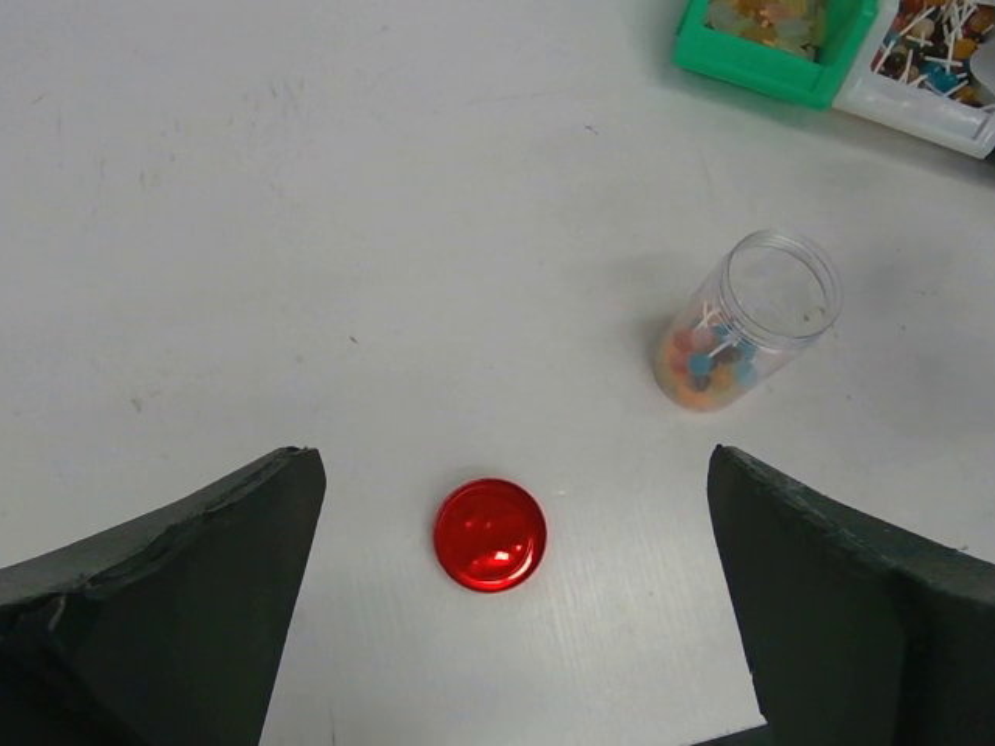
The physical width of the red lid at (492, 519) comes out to 64 mm.
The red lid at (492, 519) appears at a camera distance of 394 mm.
